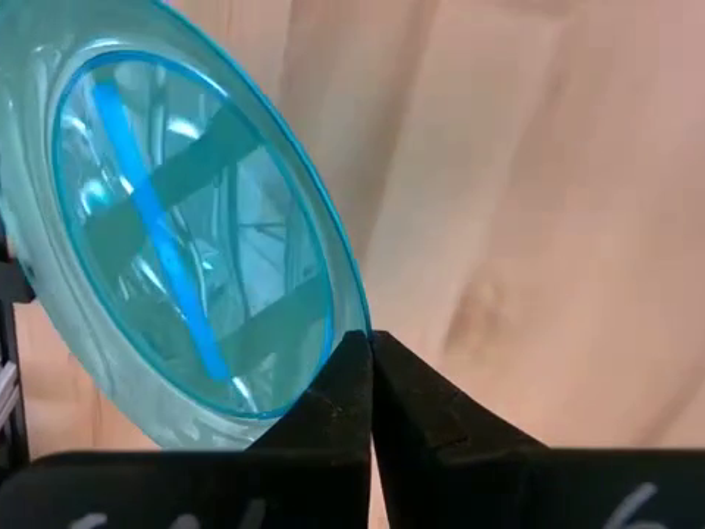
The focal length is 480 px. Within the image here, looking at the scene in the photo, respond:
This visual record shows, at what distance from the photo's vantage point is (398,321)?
0.667 ft

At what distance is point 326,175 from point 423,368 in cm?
11.9

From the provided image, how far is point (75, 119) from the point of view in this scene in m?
0.133

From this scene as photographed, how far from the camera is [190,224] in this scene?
139mm

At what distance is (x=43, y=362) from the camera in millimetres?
274

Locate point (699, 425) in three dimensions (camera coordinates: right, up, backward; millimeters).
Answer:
(131, -61, -186)

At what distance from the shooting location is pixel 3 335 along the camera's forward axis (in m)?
0.275

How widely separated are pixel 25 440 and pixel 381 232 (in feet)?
0.954

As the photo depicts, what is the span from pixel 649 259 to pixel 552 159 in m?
0.049

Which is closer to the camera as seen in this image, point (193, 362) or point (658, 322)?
point (193, 362)

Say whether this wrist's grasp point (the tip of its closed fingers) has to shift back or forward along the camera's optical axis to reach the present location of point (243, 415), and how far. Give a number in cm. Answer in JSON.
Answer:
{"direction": "forward", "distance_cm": 3.6}

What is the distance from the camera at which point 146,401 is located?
155 mm

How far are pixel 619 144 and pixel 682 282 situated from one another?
0.054 meters

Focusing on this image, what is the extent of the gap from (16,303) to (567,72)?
0.958 ft

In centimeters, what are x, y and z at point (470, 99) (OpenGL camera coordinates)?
(4.0, 5.7, -16.6)

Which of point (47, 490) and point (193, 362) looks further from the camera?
point (193, 362)

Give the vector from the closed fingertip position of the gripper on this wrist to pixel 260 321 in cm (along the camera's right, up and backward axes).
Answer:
(-3.2, 0.3, -3.2)

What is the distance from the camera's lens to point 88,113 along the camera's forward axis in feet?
0.433

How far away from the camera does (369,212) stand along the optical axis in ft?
0.622

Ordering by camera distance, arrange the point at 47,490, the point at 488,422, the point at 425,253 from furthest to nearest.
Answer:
the point at 425,253
the point at 488,422
the point at 47,490

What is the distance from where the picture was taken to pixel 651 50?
5.84 inches

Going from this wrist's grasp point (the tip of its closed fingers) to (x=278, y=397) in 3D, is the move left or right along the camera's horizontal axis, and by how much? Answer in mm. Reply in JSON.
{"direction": "left", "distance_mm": 27}

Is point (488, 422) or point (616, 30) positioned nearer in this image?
point (488, 422)

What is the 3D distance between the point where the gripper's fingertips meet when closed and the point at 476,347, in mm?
101

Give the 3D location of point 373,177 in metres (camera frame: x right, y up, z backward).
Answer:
(0.008, 0.033, -0.184)

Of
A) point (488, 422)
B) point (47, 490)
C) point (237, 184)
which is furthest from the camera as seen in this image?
point (237, 184)

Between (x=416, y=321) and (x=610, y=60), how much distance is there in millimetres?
113
